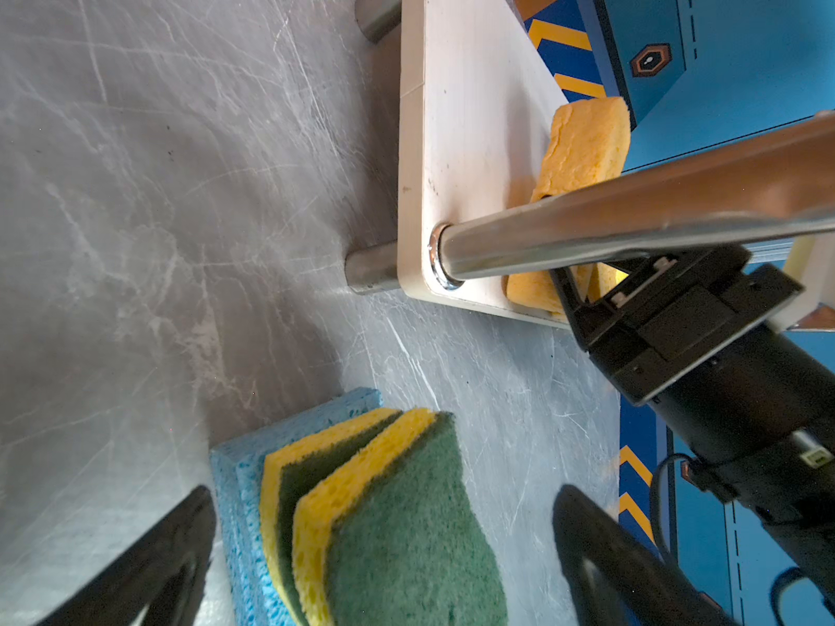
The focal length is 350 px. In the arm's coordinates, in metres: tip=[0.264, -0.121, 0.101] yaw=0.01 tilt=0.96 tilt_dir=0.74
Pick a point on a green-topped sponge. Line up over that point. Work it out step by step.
Green-topped sponge: pixel (393, 553)
Spot straight below the gripper: (335, 490)
Offset right in the picture ≈ 0.015 m
Offset up in the picture ≈ -0.019 m
Picture right, in the arm's axes = (cos(yaw), sin(yaw)) = (cos(0.01), sin(0.01)) = (1.000, 0.010)
Picture up, in the arm's axes = (-sin(yaw), cos(yaw)) = (-0.010, 1.000)
Move = offset right × picture right + offset up × picture up = 0.015 × (1.000, 0.010) + (-0.019) × (-0.010, 1.000) = (0.015, -0.019) m
Target = tip + move = (0.264, -0.121) + (0.015, -0.019) = (0.279, -0.140) m
Length of the move = √(0.015² + (-0.019)²) = 0.024 m
Lined up before the move (within 0.02 m)? 0.024 ≥ 0.02, so no
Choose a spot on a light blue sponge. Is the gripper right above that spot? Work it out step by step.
Light blue sponge: pixel (237, 457)
Spot straight below the gripper: (335, 490)
Offset right in the picture ≈ -0.010 m
Offset up in the picture ≈ 0.003 m
Picture right, in the arm's axes = (cos(yaw), sin(yaw)) = (cos(0.01), sin(0.01)) = (1.000, 0.010)
Picture up, in the arm's axes = (-sin(yaw), cos(yaw)) = (-0.010, 1.000)
Move = offset right × picture right + offset up × picture up = -0.010 × (1.000, 0.010) + 0.003 × (-0.010, 1.000) = (-0.010, 0.003) m
Target = tip + move = (0.264, -0.121) + (-0.010, 0.003) = (0.254, -0.118) m
Length of the move = √((-0.010)² + 0.003²) = 0.010 m
Lined up (within 0.02 m)? 0.010 < 0.02, so yes
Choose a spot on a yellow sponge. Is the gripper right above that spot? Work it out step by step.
Yellow sponge: pixel (592, 131)
Spot straight below the gripper: (335, 490)
Offset right in the picture ≈ 0.135 m
Offset up in the picture ≈ 0.150 m
Picture right, in the arm's axes = (cos(yaw), sin(yaw)) = (cos(0.01), sin(0.01)) = (1.000, 0.010)
Picture up, in the arm's axes = (-sin(yaw), cos(yaw)) = (-0.010, 1.000)
Move = offset right × picture right + offset up × picture up = 0.135 × (1.000, 0.010) + 0.150 × (-0.010, 1.000) = (0.134, 0.151) m
Target = tip + move = (0.264, -0.121) + (0.134, 0.151) = (0.398, 0.030) m
Length of the move = √(0.134² + 0.151²) = 0.202 m
Lined up (within 0.02 m)? 0.202 ≥ 0.02, so no
